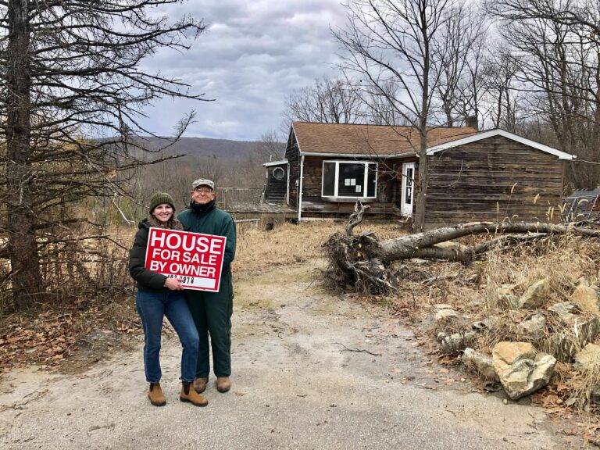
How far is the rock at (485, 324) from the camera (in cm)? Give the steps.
Edges: (472, 328), (499, 319)
True size ≈ 32.1 cm
Apparent size = sqrt((499 - 472)^2 + (328 - 319)^2) = 28 px
Focal length ≈ 440 px
Distance from the camera = focal length * true size / apparent size = 440 * 32.1 / 28 = 504.4 cm
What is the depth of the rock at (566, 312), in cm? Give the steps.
Edges: (553, 303), (577, 322)
True size ≈ 32.1 cm
Apparent size = sqrt((577 - 553)^2 + (322 - 303)^2) = 31 px
Distance from the camera = focal length * true size / apparent size = 440 * 32.1 / 31 = 455.6 cm
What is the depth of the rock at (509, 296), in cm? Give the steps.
Edges: (508, 284), (508, 308)
True size ≈ 29.3 cm
Apparent size = 308 - 284 = 24 px
Distance from the camera = focal length * true size / apparent size = 440 * 29.3 / 24 = 537.2 cm
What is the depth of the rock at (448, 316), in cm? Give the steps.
Edges: (433, 317), (459, 313)
True size ≈ 31.6 cm
Apparent size = sqrt((459 - 433)^2 + (317 - 313)^2) = 26 px
Distance from the camera = focal length * true size / apparent size = 440 * 31.6 / 26 = 534.8 cm
